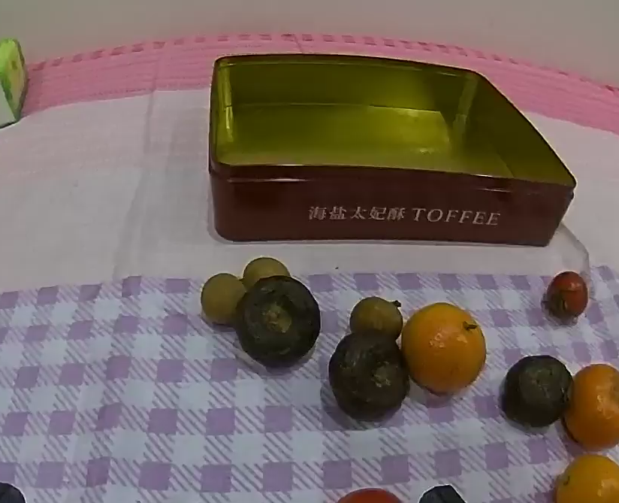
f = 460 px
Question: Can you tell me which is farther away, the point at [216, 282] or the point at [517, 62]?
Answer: the point at [517, 62]

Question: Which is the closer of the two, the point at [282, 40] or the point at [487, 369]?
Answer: the point at [487, 369]

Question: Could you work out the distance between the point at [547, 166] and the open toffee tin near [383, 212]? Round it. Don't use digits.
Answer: fifteen centimetres

